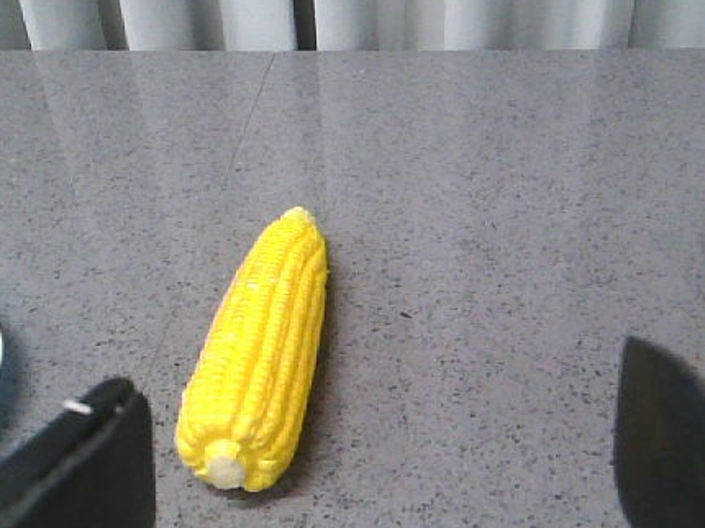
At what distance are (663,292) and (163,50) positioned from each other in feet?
1.64

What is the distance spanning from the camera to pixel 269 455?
12.56 inches

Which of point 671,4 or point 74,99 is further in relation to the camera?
point 671,4

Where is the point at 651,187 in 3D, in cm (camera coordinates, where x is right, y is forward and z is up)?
(19.2, 51.3, 4.9)

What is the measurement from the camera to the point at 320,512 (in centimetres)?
33.2

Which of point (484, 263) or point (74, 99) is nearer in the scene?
point (484, 263)

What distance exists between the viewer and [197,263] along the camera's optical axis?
1.536ft

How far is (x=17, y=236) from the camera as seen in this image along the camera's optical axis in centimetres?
49.6

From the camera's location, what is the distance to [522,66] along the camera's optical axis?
0.67m

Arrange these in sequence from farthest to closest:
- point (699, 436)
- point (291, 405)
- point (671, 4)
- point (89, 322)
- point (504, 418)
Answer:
point (671, 4), point (89, 322), point (504, 418), point (291, 405), point (699, 436)

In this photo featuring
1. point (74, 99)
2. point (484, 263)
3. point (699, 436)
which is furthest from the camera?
point (74, 99)

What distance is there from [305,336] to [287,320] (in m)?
0.01

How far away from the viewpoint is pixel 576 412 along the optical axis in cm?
36.7

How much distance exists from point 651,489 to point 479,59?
0.62 meters

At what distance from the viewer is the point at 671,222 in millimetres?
481

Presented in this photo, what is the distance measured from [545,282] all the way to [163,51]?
44.1cm

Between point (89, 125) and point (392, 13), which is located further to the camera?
point (392, 13)

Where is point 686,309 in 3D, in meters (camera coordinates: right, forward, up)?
(0.173, 0.419, -0.023)

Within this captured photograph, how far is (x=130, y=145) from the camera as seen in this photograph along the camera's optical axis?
0.58 m

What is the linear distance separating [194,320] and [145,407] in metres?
0.32

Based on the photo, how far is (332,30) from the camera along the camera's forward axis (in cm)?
71.3

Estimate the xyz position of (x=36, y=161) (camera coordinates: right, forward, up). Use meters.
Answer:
(-0.220, 0.569, 0.072)

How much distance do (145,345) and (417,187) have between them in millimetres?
204
